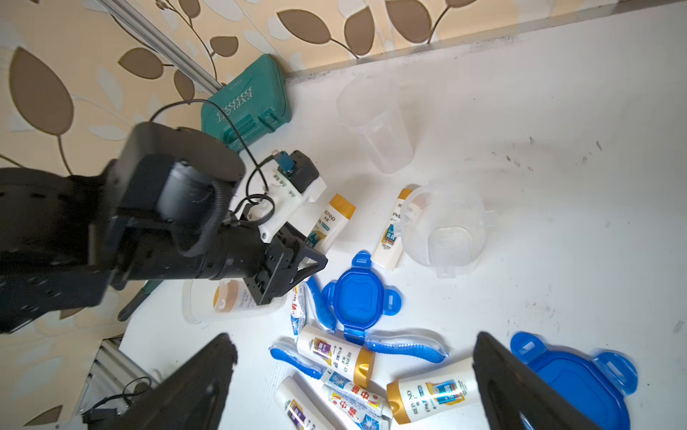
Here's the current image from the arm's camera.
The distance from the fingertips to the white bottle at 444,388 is 0.262 m.
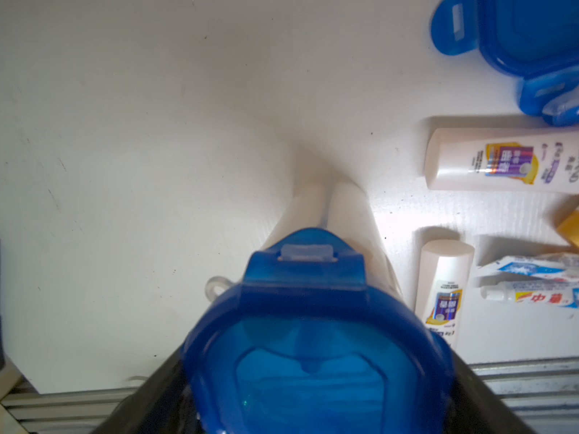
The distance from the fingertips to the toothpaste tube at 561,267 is 0.216 m.
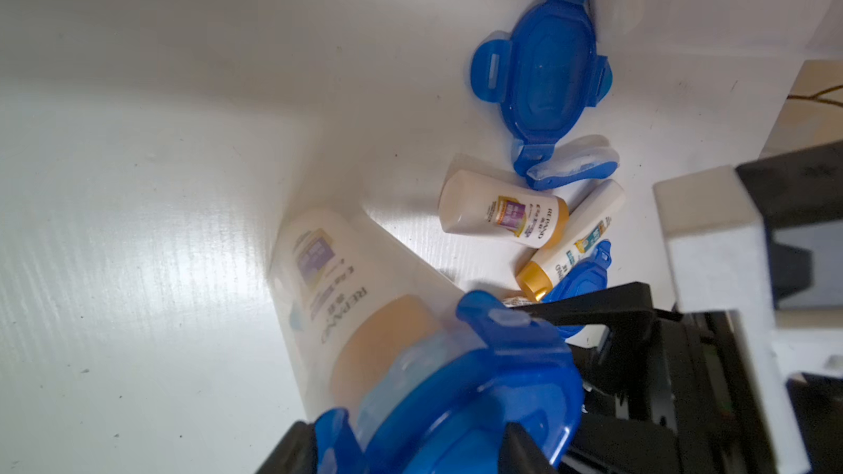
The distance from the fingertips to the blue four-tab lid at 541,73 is 0.222 m.
